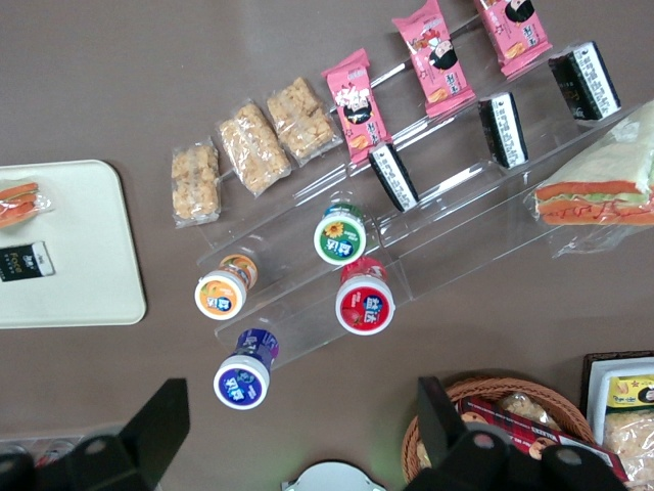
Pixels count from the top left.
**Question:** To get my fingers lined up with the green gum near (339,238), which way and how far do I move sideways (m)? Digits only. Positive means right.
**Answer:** 0.017

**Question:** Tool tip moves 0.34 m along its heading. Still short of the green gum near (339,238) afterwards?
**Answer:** No

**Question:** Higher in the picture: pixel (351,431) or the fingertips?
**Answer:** The fingertips

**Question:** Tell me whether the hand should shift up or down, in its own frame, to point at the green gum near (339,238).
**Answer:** up

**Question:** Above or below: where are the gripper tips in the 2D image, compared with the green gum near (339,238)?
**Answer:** Below

